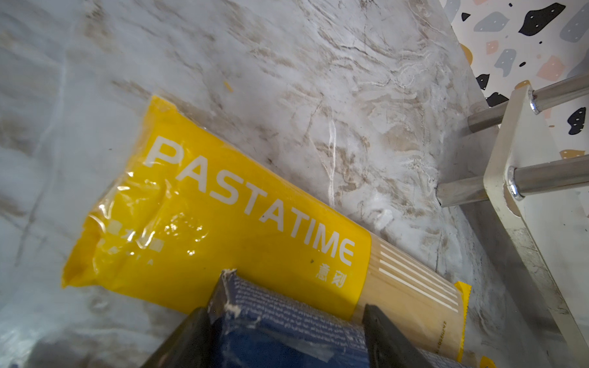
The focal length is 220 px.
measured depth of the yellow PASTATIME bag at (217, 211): 110 millimetres
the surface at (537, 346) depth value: 326 millimetres
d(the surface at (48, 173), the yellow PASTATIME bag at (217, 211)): 79 millimetres
